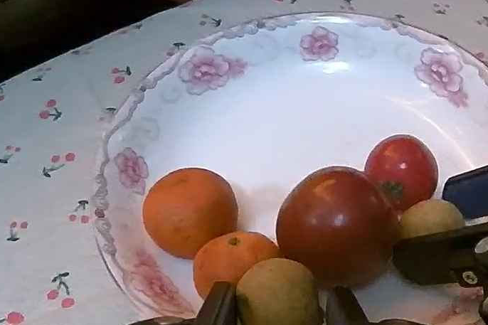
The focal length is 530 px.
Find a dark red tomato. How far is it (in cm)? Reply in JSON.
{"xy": [338, 227], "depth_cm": 16.8}
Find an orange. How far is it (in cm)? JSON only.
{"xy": [188, 208], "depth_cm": 18.5}
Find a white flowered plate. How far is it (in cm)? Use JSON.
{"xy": [271, 102], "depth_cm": 25.4}
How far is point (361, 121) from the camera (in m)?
0.24
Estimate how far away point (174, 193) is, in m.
0.19
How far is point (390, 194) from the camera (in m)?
0.19
